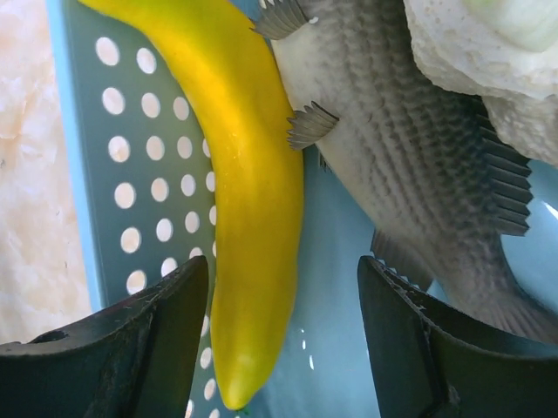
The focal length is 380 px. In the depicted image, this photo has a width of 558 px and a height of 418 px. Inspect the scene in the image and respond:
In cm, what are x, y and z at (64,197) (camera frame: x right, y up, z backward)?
(-13.5, 0.7, -24.0)

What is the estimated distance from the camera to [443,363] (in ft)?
0.220

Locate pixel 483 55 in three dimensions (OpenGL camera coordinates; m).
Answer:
(0.042, 0.032, -0.075)

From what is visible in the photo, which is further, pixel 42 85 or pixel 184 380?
pixel 42 85

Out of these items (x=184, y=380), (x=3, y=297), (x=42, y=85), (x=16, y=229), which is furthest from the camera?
(x=3, y=297)

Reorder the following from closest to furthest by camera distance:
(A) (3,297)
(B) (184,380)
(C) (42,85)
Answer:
(B) (184,380), (C) (42,85), (A) (3,297)

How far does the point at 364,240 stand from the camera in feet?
0.544

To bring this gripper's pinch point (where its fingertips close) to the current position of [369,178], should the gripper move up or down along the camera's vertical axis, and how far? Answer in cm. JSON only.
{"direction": "up", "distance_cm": 3.2}

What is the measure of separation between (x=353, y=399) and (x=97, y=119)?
165 millimetres

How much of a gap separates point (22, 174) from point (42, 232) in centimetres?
4.0

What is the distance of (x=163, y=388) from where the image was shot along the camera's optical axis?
0.096 m

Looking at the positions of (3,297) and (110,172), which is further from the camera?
(3,297)

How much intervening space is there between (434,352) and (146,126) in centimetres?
11.0

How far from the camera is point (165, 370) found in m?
0.096

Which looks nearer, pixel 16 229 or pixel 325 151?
pixel 325 151

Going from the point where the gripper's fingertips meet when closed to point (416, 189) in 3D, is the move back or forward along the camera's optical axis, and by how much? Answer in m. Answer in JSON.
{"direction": "back", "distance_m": 0.023}

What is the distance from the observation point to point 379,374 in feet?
0.374

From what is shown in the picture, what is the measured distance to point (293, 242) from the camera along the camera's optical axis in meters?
0.152

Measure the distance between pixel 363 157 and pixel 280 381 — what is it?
131 millimetres

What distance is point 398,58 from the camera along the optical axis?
116 millimetres

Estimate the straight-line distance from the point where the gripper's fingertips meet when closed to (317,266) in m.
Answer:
0.033

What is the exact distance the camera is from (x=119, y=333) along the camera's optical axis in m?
0.076

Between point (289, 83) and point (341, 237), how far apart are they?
0.239ft

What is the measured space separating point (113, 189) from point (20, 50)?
0.180m

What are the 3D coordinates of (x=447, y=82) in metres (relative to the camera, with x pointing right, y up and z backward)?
(0.041, 0.031, -0.089)

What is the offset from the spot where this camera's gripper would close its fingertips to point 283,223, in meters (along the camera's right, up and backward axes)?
(0.000, 0.016, 0.003)

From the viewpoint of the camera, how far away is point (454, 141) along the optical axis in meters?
0.121
